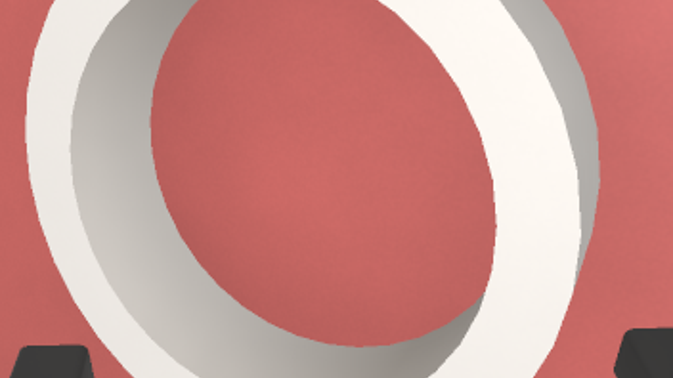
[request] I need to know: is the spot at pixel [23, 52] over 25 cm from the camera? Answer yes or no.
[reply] no
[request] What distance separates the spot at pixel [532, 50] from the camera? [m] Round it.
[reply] around 0.10 m
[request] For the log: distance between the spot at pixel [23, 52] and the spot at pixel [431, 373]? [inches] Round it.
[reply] around 4 in
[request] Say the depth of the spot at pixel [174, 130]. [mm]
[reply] around 152 mm
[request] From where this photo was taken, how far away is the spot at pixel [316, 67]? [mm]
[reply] around 135 mm
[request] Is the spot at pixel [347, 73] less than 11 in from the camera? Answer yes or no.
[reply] yes
